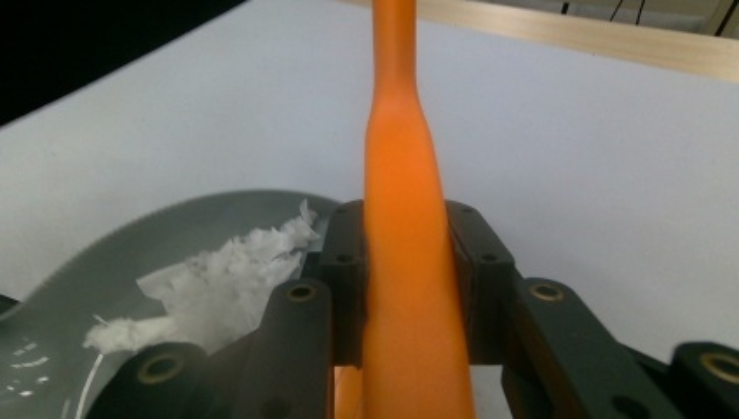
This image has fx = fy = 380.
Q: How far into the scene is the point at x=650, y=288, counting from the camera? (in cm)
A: It's about 16.5 cm away.
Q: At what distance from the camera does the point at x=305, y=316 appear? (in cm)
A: About 6.4 cm from the camera.
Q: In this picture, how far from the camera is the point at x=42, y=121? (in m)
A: It's roughly 0.366 m from the lens.
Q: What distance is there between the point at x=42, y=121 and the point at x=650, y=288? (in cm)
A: About 49.9 cm.
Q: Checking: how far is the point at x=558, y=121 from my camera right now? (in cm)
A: Its depth is about 24.5 cm.
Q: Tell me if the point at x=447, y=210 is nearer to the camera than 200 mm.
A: Yes.
